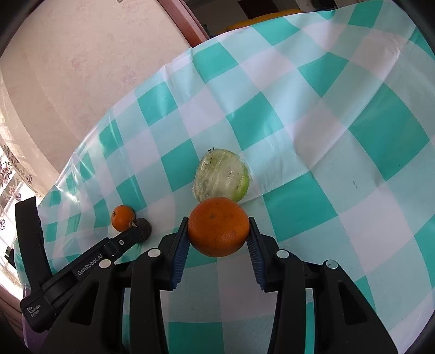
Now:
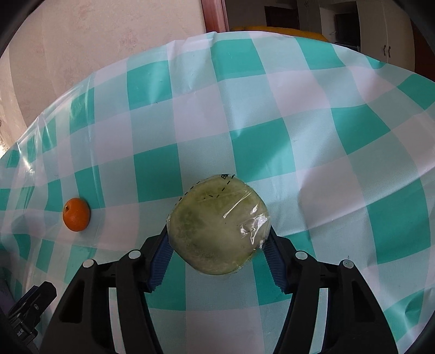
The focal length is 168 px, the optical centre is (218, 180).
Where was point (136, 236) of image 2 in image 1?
[174, 217]
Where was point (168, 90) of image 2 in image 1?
[173, 103]
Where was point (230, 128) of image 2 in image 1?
[225, 113]
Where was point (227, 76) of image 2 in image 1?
[211, 77]
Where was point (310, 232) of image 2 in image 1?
[312, 171]
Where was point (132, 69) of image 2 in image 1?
[140, 96]
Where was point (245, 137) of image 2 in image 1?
[238, 116]
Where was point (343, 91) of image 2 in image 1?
[304, 51]
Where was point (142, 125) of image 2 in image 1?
[161, 134]
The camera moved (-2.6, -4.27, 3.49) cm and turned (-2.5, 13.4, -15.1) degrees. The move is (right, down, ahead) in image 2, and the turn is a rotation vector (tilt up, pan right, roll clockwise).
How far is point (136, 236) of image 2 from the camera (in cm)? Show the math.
In image 1: (174, 217)
Lens distortion: too large to triangulate
Estimated depth ≈ 15.5 cm
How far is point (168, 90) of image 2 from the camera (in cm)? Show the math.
In image 1: (173, 103)
Lens distortion: too large to triangulate
Estimated depth ≈ 17.3 cm
